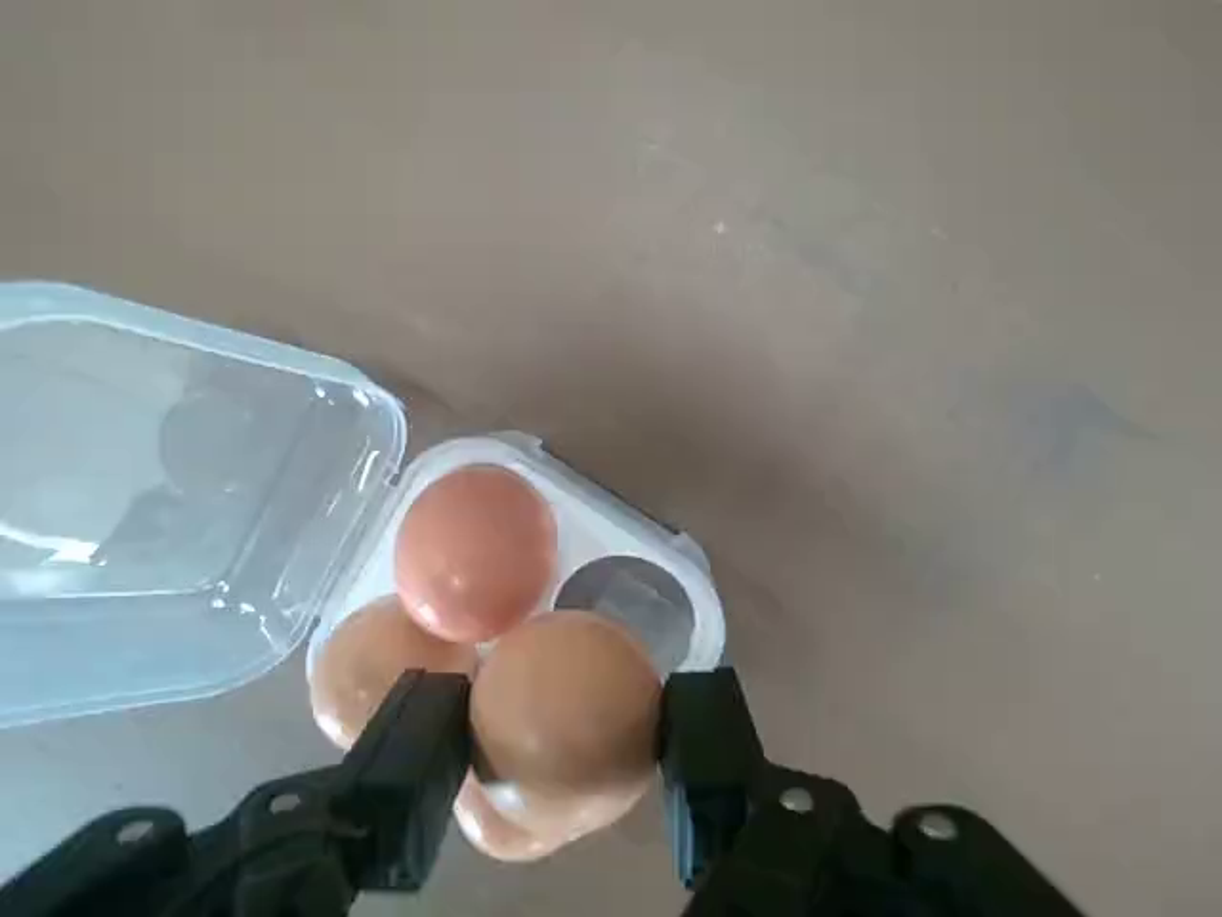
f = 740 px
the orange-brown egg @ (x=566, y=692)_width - 0.031 m.
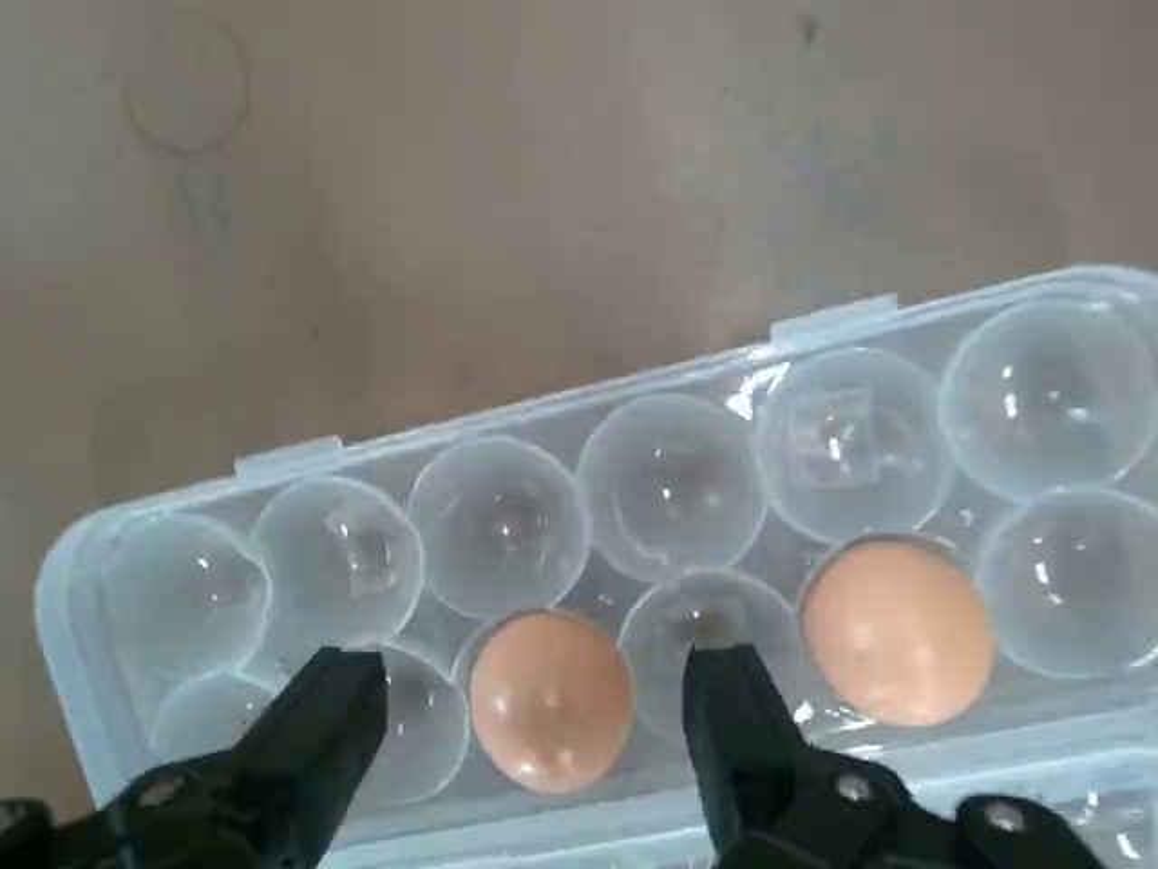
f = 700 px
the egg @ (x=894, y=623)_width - 0.040 m.
